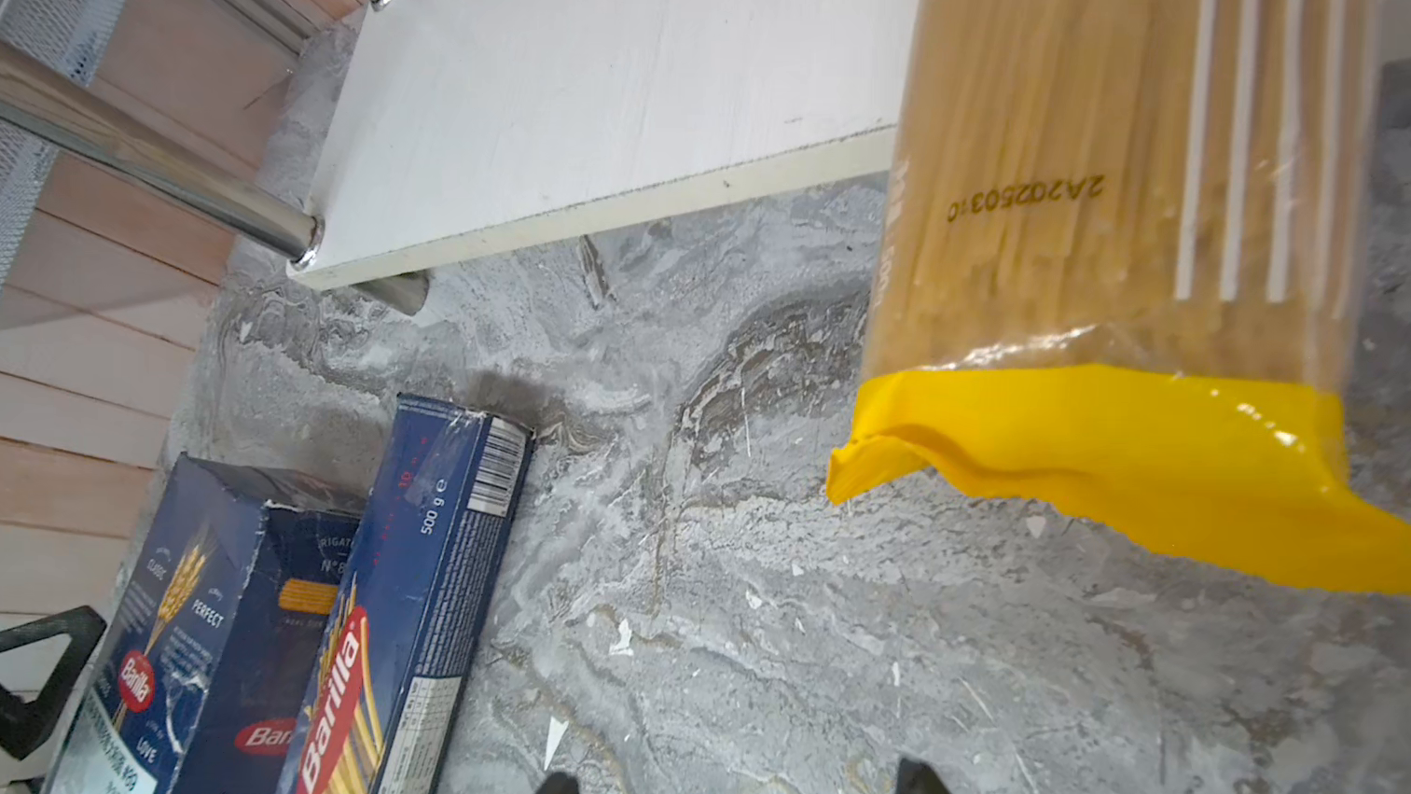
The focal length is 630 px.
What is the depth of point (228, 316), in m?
0.56
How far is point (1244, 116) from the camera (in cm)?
9.7
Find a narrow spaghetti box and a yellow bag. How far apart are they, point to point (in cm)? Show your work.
Narrow spaghetti box: at (375, 721), depth ≈ 25.9 cm
Yellow bag: at (1115, 301), depth ≈ 10.1 cm
Difference across the image ≈ 24.5 cm
Depth difference = 25.9 - 10.1 = 15.8 cm
Distance = sqrt(difference across the image^2 + depth difference^2) = sqrt(24.5^2 + 15.8^2) = 29.2 cm
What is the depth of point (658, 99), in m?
0.22
